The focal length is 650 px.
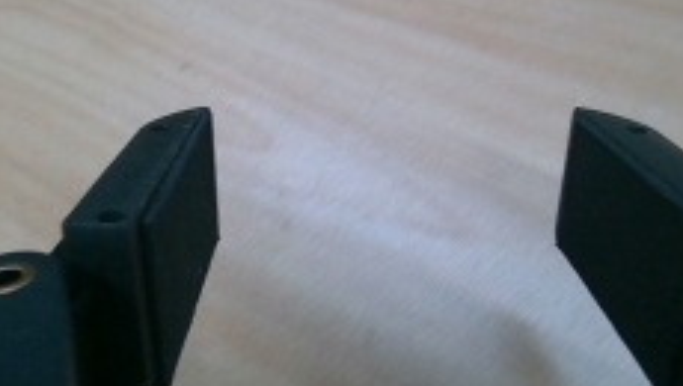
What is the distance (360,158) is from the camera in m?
0.145

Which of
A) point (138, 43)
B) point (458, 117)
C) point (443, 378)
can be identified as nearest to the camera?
point (443, 378)

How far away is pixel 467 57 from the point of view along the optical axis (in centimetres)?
15.8

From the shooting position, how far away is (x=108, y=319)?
0.237 feet

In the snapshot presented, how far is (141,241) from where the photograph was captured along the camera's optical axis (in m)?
0.070

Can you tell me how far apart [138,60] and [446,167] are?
0.086 meters

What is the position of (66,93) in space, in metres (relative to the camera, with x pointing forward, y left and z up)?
(0.163, 0.071, 0.026)

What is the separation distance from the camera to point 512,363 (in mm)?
119

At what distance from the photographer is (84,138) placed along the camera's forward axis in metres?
0.155

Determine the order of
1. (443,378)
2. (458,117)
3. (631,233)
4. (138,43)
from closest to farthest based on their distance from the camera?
1. (631,233)
2. (443,378)
3. (458,117)
4. (138,43)

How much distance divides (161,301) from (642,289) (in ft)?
0.192

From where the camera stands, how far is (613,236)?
0.088 metres

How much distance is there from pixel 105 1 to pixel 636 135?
0.150 metres

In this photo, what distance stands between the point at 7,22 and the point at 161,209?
0.140 m

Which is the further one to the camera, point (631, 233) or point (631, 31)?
point (631, 31)

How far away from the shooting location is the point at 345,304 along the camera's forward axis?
12.7 centimetres

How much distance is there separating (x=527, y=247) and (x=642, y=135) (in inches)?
1.75

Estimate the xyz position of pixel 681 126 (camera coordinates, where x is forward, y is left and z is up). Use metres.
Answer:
(0.142, -0.075, 0.015)

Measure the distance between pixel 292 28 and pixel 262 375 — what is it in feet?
0.298

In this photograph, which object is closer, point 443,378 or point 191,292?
point 191,292

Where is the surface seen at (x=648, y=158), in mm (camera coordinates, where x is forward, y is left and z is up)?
(84, -40, 4)

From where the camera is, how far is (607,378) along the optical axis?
11.6 cm
